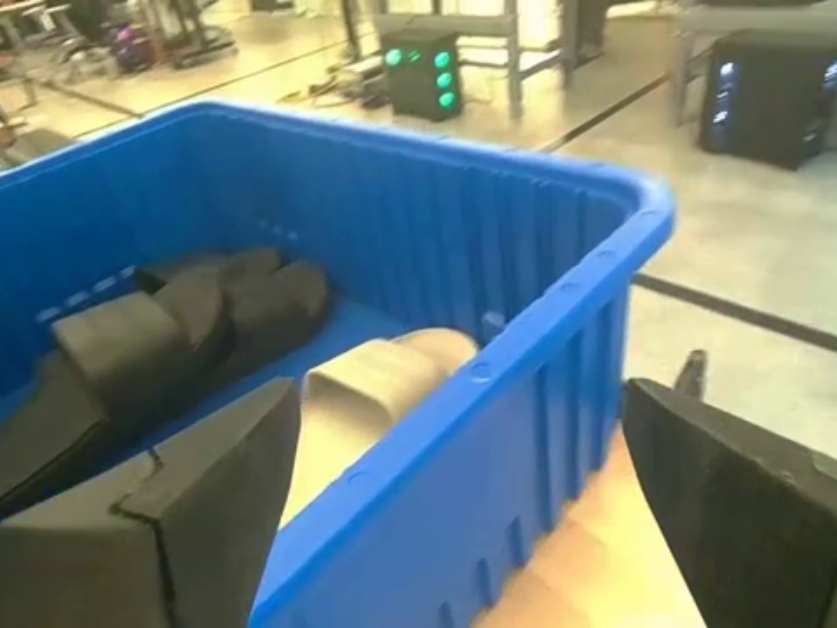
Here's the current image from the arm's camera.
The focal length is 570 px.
(1) would 67 cm of forward travel leave the gripper short of the black slide @ (159, 348)
Solution: no
(2) Need to know: does aligning with the black slide @ (159, 348) require a leftward move of the jaws?
Solution: yes
(3) In the direction the gripper is pointing, how far off is the bin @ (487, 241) (centimeters)?
Solution: 32.5 cm
(4) For alignment with the bin, would you move the gripper left or right?
Solution: right
